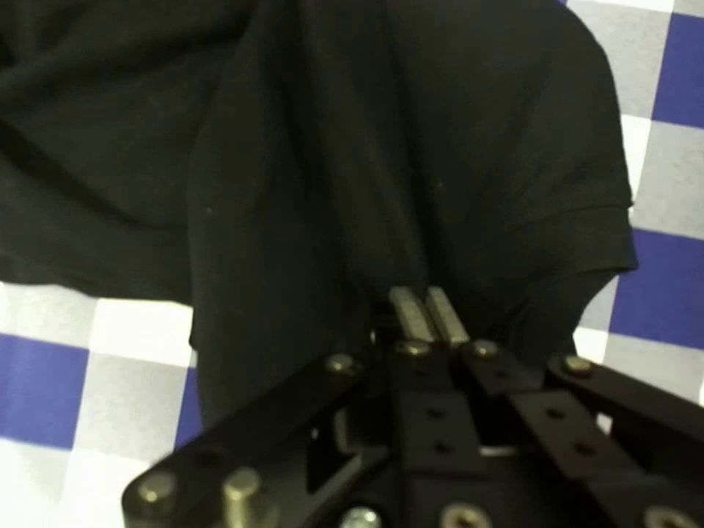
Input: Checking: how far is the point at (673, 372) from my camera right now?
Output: approx. 0.223 meters
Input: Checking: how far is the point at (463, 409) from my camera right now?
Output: approx. 0.101 meters
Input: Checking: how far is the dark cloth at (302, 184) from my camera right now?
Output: approx. 0.187 meters
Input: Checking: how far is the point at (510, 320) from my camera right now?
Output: approx. 0.188 meters
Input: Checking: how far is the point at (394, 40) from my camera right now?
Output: approx. 0.189 meters
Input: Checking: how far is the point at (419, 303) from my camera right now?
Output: approx. 0.159 meters
